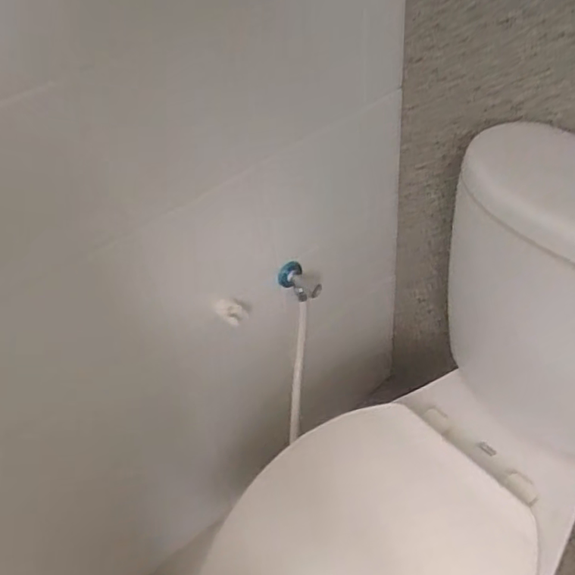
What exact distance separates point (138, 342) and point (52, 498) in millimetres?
269

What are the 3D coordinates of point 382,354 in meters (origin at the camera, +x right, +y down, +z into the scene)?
(0.214, 0.149, 1.319)

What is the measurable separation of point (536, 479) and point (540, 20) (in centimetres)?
59.9

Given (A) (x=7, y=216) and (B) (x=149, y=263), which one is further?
(B) (x=149, y=263)

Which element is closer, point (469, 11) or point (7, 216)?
point (7, 216)

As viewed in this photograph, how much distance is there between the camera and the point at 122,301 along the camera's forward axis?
2.715 feet

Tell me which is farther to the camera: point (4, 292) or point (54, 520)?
point (54, 520)

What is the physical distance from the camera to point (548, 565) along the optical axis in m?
0.743

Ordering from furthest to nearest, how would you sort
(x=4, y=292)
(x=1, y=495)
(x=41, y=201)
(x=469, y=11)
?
(x=1, y=495), (x=469, y=11), (x=4, y=292), (x=41, y=201)

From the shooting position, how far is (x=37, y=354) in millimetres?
775

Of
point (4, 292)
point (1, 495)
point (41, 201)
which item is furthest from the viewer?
point (1, 495)

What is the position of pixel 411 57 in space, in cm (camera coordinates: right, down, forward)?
(19.3, -35.7, 90.7)

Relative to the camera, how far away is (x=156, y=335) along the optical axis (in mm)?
891

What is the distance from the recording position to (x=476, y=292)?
0.850 m

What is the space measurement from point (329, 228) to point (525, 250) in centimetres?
35.1

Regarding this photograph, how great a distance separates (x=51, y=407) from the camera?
826mm

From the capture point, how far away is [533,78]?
0.750 m

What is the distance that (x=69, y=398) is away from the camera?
32.73 inches

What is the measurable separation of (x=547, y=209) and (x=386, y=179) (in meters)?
0.378

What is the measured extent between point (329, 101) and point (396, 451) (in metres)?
0.499

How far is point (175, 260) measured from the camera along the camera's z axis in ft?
2.751

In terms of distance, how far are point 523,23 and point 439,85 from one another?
17.1 cm

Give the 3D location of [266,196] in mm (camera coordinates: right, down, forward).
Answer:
(-32, -137, 888)
